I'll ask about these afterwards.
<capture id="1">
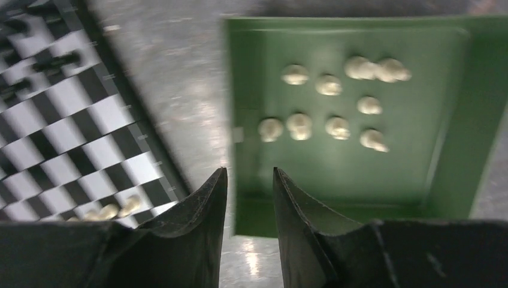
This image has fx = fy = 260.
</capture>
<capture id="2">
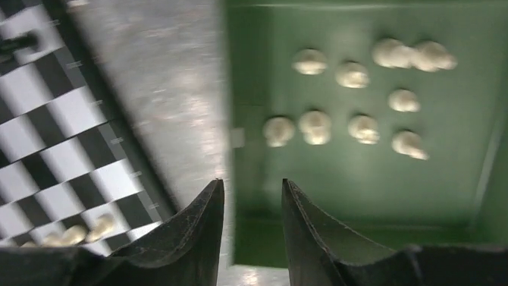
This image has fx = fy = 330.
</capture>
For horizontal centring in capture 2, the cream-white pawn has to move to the left.
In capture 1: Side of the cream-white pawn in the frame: right.
